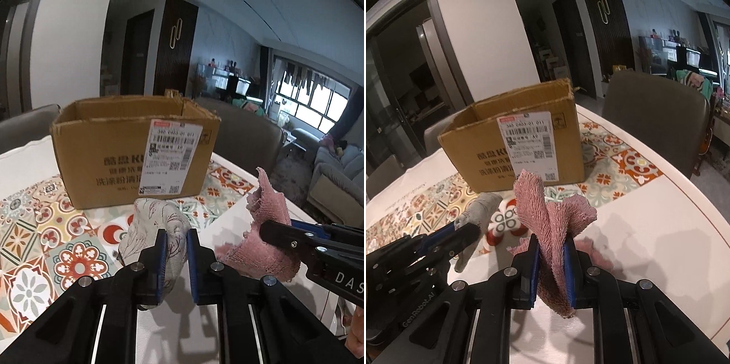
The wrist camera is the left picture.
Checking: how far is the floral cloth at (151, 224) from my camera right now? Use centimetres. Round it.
14 cm
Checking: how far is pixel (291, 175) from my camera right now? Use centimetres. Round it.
211 cm
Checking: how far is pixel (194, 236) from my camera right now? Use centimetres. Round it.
11 cm
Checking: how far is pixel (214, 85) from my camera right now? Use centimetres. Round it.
301 cm
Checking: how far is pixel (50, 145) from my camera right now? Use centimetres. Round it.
42 cm
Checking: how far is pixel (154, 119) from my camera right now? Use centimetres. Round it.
20 cm
